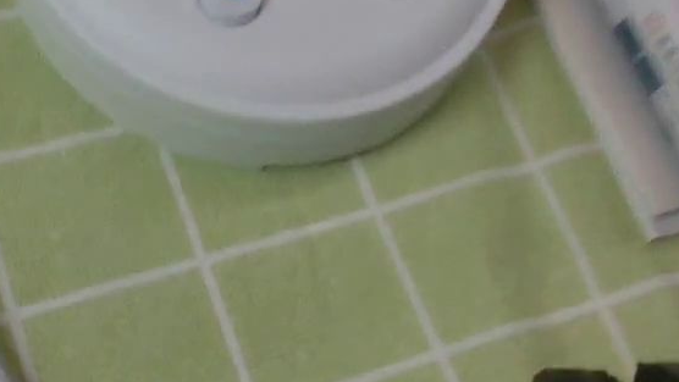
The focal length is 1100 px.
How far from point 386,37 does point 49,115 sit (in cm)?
8.5

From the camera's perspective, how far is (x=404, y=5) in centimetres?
27.1

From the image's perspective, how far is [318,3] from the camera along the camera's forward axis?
0.870 feet

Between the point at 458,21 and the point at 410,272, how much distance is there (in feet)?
0.208

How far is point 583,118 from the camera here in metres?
0.310

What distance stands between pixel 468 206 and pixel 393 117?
0.034 m

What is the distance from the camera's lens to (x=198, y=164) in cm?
27.6

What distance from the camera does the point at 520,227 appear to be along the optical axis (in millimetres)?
293

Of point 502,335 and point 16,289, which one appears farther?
point 502,335

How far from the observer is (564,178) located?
30.2 cm

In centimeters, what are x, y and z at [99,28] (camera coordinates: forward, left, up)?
(25.1, 5.6, 3.8)

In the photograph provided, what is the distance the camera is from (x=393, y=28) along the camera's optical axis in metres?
0.268

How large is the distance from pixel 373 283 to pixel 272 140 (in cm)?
4.4

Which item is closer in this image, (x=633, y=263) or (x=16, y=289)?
(x=16, y=289)

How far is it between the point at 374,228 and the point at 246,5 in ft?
0.217

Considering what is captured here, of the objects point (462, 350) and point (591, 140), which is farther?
point (591, 140)

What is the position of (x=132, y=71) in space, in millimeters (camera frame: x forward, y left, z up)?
(251, 48, 28)

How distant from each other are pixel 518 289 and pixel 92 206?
0.109 meters

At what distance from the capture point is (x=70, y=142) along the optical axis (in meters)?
0.269

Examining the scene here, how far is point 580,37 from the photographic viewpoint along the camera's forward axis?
31.2 centimetres

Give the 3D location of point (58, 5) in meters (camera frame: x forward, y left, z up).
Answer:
(0.252, 0.066, 0.044)
